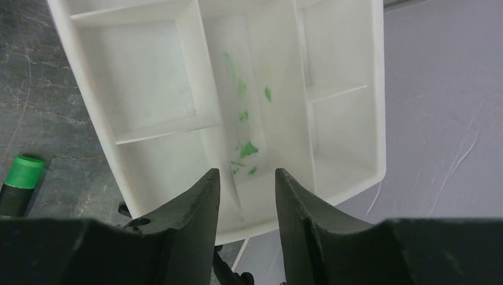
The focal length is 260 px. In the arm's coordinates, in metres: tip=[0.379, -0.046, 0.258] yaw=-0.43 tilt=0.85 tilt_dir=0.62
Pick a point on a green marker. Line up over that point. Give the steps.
Green marker: pixel (18, 187)
Spot straight below the gripper: (162, 128)
Error right in the picture ≈ -0.164 m
Error up in the picture ≈ -0.054 m
Picture right, in the arm's axes = (cos(yaw), sin(yaw)) = (cos(-0.43), sin(-0.43)) = (0.909, -0.417)
Picture up, in the arm's axes = (-sin(yaw), cos(yaw)) = (0.417, 0.909)
Move = error right × picture right + error up × picture up = -0.164 × (0.909, -0.417) + (-0.054) × (0.417, 0.909) = (-0.172, 0.019) m
Target = tip + move = (0.379, -0.046) + (-0.172, 0.019) = (0.207, -0.027) m
Length of the move = √((-0.172)² + 0.019²) = 0.173 m
Lined up to begin with (within 0.02 m)? 0.173 ≥ 0.02, so no
